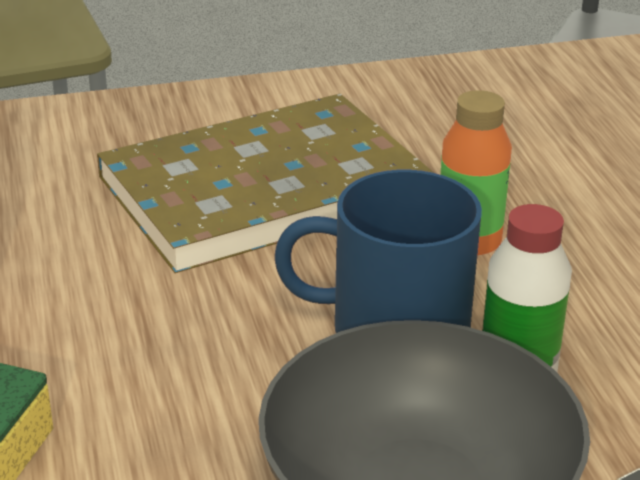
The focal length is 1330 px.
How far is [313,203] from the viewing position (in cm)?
89.7

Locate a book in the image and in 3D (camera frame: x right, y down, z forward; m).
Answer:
(247, 177), at (-0.050, -0.043, 0.924)

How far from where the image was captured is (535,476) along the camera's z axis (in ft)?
2.266

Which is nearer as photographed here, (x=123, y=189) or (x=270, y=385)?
(x=270, y=385)

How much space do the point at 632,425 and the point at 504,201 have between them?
19.0 centimetres

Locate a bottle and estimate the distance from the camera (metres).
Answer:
(481,159), 0.843 metres

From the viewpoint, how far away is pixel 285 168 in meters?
0.935

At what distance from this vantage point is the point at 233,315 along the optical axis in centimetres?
82.6

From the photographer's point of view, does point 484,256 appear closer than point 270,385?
No

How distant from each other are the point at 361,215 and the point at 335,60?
2385mm

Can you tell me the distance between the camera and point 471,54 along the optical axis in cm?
113.5

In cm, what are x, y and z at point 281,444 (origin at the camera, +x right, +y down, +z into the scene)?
(-2.0, 10.6, 69.0)

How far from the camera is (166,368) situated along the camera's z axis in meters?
0.783

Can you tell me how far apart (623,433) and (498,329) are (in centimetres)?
9.0

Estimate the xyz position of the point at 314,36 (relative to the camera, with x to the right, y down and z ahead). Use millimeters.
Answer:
(-14, -499, 3265)

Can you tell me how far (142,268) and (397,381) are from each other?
209 millimetres

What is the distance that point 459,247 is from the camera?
747 mm

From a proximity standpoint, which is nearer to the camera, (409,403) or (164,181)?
(409,403)

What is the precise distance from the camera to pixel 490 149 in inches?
33.20
